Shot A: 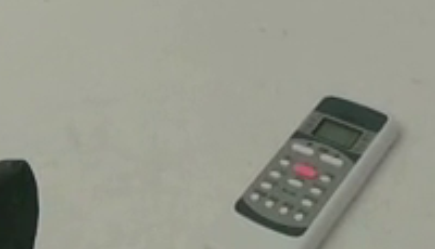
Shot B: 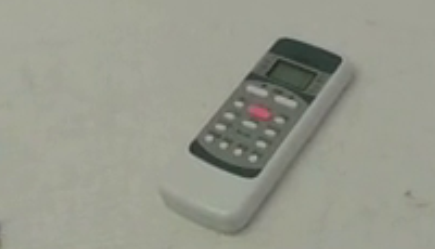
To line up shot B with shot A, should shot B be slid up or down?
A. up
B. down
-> B
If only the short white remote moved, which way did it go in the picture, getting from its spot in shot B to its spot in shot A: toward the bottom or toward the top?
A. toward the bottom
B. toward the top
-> A
